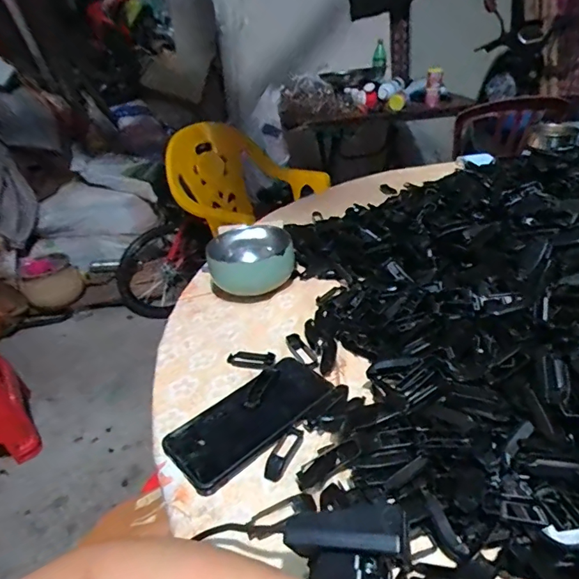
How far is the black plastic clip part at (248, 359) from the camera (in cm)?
51.4
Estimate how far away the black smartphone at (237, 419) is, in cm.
44.0
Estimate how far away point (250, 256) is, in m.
0.627
